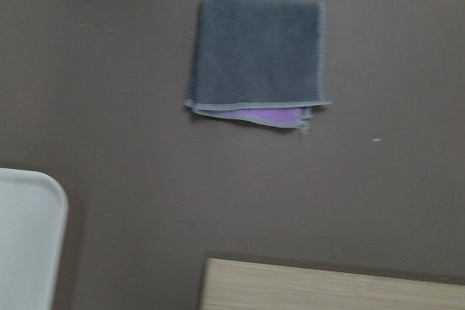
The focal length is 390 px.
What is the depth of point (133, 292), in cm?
36.6
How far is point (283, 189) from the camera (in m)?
0.381
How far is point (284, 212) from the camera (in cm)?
37.9
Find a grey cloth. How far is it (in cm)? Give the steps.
Location: (258, 55)
Endpoints: (195, 55), (321, 55)
Apparent span = 321 − 195 = 126 px
Actual span ≈ 12.7 cm
Distance = focal length × actual span ÷ apparent span = 390 × 12.7 ÷ 126 = 39.3 cm
